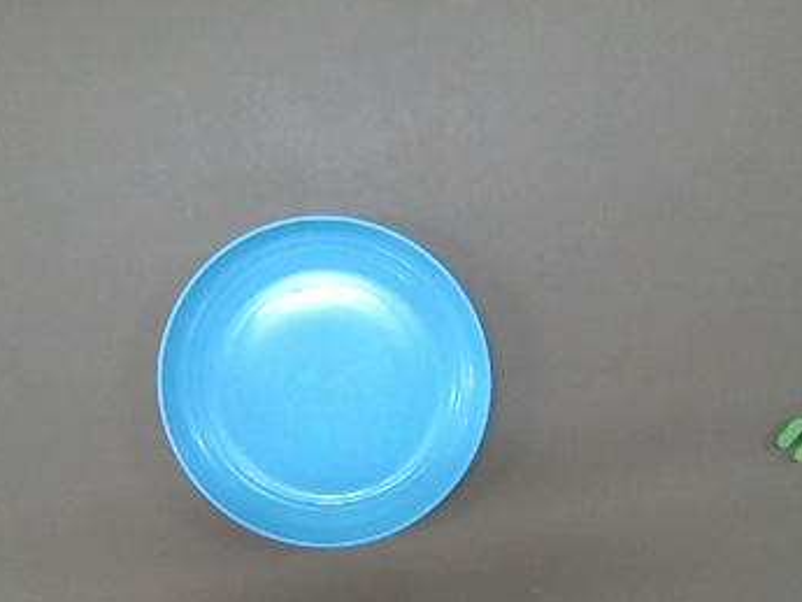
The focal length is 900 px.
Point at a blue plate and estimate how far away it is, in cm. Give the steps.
Location: (324, 377)
Edge pixels: (159, 381), (489, 381)
Apparent size = 489 − 159 = 330 px
True size ≈ 19.5 cm
Depth = focal length × true size ÷ apparent size = 900 × 19.5 ÷ 330 = 53.2 cm
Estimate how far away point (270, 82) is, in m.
0.53
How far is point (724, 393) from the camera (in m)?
0.55
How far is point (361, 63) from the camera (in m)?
0.53
